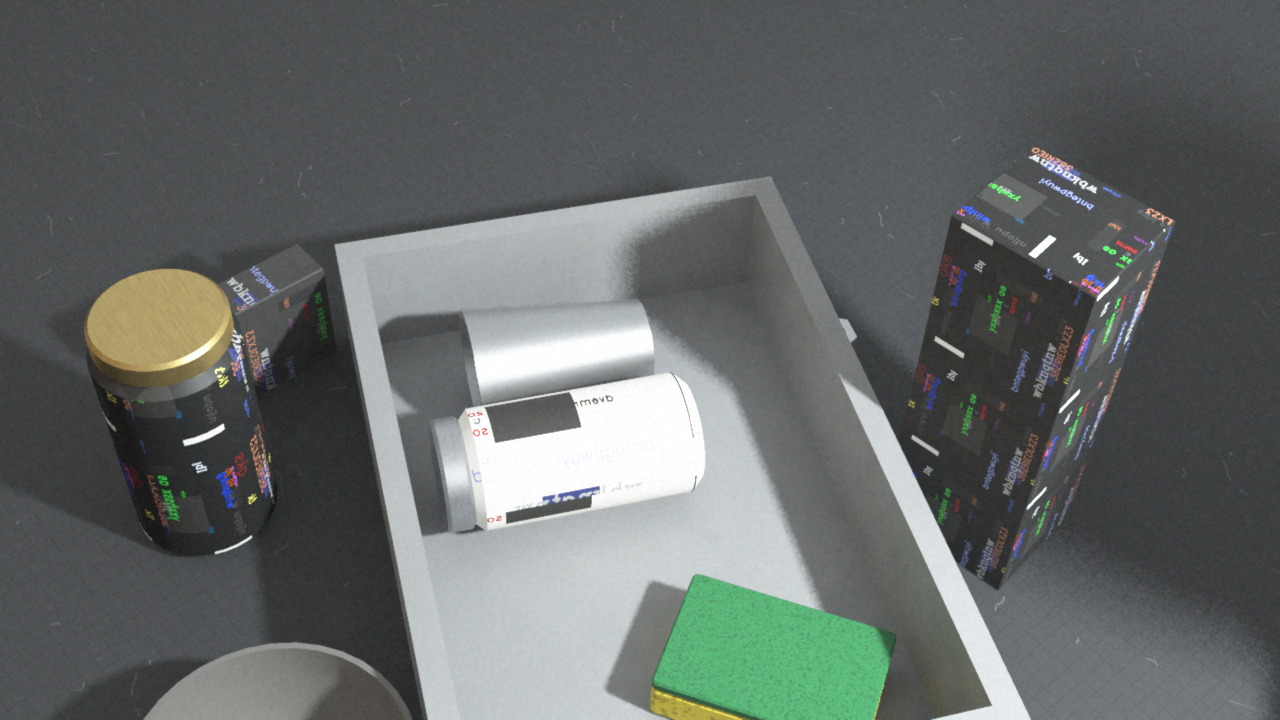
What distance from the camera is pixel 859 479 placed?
0.852m

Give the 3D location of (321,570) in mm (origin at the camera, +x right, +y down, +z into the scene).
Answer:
(-169, 111, 852)

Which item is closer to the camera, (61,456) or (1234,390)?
(61,456)

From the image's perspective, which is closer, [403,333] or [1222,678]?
[1222,678]

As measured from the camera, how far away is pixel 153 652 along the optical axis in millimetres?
816

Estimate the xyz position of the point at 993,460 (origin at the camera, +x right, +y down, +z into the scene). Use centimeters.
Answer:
(17.5, 5.0, 79.9)

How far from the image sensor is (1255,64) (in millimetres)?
1175

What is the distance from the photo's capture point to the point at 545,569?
0.853 meters

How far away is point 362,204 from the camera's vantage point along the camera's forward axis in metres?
1.047

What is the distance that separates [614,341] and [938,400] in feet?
0.618

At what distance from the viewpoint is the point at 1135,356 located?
97.4 centimetres

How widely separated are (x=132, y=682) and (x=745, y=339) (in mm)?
398

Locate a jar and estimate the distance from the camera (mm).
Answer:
[181,410], 767 mm

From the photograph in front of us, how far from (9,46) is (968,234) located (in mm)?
753

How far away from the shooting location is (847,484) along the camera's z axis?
34.41 inches

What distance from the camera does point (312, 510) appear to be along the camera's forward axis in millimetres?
879

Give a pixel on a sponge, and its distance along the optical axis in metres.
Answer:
[767, 660], 0.785 metres

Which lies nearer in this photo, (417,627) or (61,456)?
(417,627)

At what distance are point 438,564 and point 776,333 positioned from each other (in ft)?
0.815
